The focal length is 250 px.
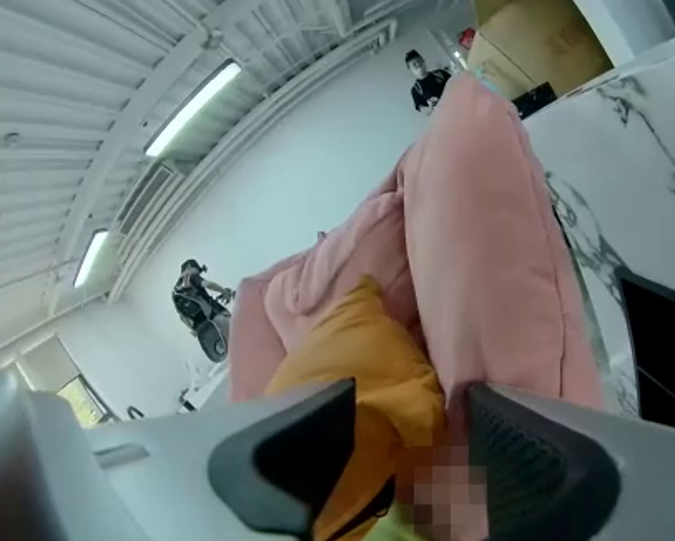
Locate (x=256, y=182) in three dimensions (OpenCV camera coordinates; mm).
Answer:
(-1119, -1162, 3363)

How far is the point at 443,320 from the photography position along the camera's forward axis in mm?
120

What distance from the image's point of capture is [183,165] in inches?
122.36

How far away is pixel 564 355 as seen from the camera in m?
0.08

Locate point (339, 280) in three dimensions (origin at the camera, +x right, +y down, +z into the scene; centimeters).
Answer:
(0.3, 1.1, 28.9)

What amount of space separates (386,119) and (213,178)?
8.216ft

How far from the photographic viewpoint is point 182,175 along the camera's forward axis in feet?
9.95

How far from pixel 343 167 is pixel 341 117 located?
645 mm

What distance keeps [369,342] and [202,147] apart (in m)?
4.05

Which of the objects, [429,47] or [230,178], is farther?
[230,178]

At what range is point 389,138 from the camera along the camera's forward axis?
287.6 cm

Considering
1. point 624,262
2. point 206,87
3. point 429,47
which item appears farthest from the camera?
point 429,47

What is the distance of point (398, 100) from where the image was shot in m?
2.72

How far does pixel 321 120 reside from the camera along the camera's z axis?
2981 millimetres

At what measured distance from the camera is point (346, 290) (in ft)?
0.93

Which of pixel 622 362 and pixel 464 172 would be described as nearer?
pixel 464 172

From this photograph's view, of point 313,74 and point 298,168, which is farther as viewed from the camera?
point 298,168

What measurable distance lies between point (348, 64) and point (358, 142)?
105.1 centimetres

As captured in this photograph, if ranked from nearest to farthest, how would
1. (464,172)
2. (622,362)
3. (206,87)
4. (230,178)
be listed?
(464,172) < (622,362) < (206,87) < (230,178)

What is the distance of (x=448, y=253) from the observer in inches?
4.65

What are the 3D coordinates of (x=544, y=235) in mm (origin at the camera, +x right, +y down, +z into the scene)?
(86, -15, 81)

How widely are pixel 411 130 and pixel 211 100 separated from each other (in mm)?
2400

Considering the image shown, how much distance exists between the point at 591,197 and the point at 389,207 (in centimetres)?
22.5
